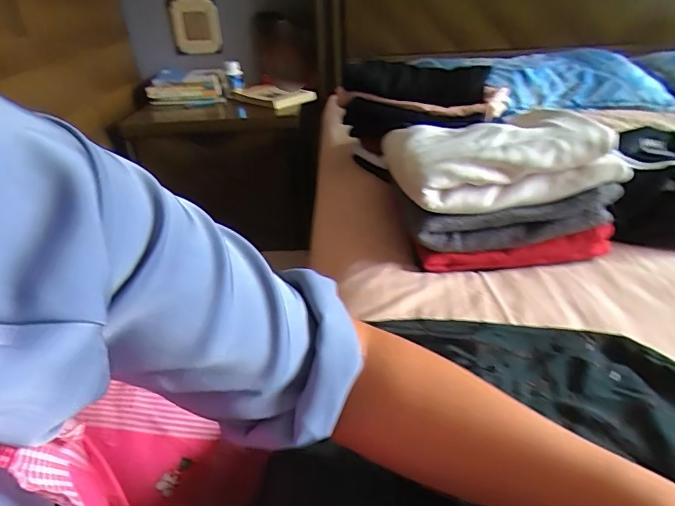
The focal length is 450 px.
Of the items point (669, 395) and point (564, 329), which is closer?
point (669, 395)

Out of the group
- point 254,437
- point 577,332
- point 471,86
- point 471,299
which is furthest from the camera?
point 471,86

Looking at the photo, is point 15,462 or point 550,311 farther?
point 550,311

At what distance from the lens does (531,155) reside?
0.554m

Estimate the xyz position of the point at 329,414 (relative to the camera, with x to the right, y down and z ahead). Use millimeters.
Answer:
(-5, 98, 273)

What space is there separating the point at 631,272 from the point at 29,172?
25.63 inches

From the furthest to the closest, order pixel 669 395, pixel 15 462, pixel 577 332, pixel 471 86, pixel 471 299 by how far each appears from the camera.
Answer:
pixel 471 86
pixel 471 299
pixel 577 332
pixel 669 395
pixel 15 462

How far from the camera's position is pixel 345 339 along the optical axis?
0.913 feet

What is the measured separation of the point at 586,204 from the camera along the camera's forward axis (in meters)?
0.569

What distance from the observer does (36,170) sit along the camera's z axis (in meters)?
0.168

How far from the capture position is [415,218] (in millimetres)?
585

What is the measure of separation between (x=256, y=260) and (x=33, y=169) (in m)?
0.120

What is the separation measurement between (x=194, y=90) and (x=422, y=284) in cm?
136.6

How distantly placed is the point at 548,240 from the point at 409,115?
39.3cm

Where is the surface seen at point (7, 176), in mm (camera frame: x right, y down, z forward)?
(-118, -27, 161)

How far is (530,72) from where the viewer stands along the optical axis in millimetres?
1213

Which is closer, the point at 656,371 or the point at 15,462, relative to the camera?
the point at 15,462

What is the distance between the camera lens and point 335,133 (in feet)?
4.506

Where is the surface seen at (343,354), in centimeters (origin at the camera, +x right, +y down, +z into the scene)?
(0.3, 6.1, 27.4)

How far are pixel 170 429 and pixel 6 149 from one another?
0.366 m

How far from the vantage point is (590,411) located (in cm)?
39.5

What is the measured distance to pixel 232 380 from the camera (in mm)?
252

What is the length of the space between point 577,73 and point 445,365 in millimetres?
1202
